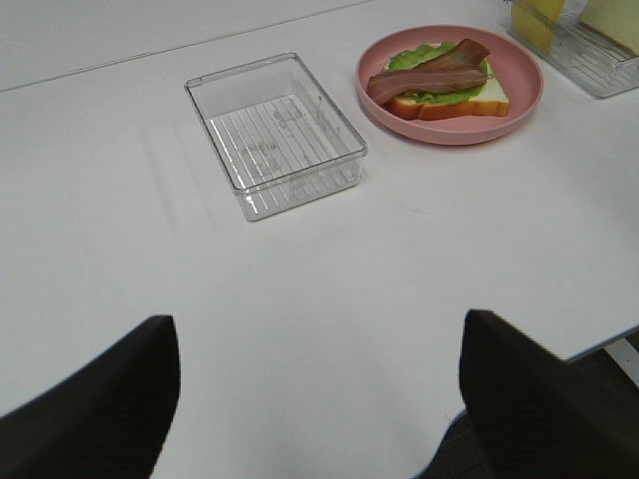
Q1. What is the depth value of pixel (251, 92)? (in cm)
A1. about 58.1 cm

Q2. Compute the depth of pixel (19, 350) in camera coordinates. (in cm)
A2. about 39.4 cm

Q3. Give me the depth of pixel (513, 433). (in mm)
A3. about 94 mm

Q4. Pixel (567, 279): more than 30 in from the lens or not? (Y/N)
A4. N

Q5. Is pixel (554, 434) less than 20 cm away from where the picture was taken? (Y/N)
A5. Y

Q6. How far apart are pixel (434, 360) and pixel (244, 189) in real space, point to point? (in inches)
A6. about 8.4 in

